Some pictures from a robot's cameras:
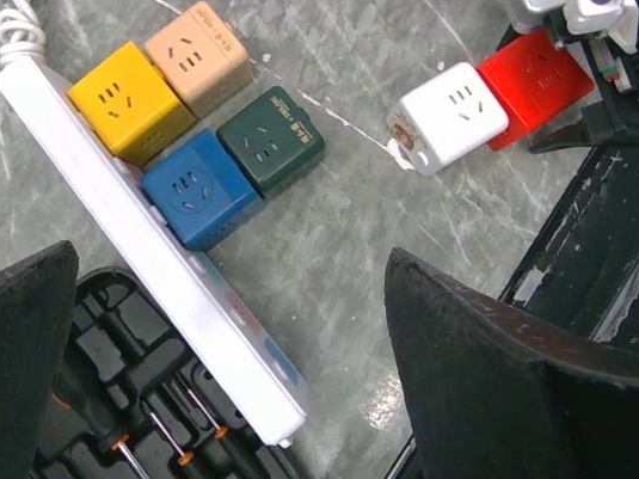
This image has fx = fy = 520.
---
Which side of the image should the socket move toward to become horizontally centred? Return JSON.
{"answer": "right"}

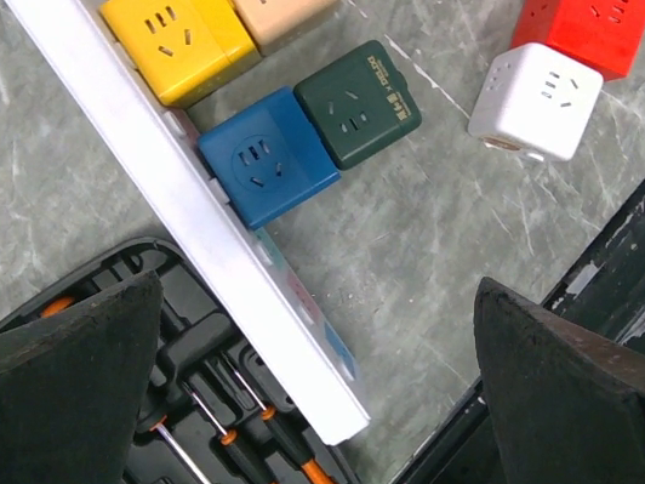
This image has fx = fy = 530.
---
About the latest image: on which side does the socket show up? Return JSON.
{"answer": "right"}

